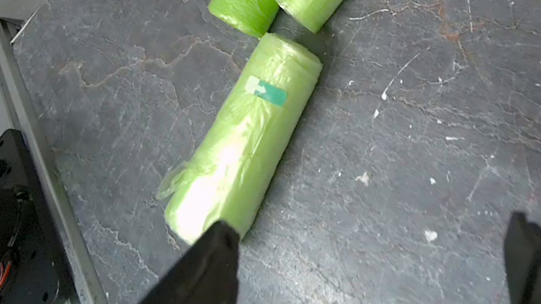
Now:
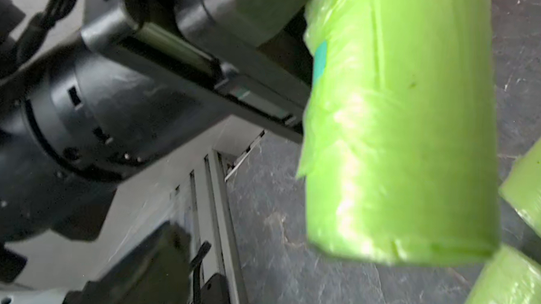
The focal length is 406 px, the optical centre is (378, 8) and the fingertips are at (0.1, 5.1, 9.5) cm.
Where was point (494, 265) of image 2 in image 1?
[257, 48]
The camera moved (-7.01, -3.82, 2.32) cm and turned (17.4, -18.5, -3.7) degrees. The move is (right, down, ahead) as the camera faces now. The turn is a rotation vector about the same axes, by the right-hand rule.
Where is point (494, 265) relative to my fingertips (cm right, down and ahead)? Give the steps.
Same point in image 1: (257, 48)
Lens distortion: small
With the camera's turn undone = (257, 48) rotated by (-17.4, 18.5, 3.7) degrees = (382, 172)
Shift in x = 382 - 494 = -112 px
Pixels from centre = 382 - 378 = 4 px
Depth = (focal length · move right - pixels from centre · move ahead) / shift = (406 · (-7.01) - 4 · 2.32) / (-112) = (-2846.06 - 9.28) / (-112) = -2855.34 / (-112) = 25.5 cm
Right of the camera ≈ 7.3 cm
Down from the camera ≈ 15.1 cm
From the fingertips = (right, down, depth) - fingertips = (7.3, 15.1, 25.5) - (0.1, 5.1, 9.5) = (7.2, 10.0, 16.0) cm
Would closing now pinch that exact spot? no
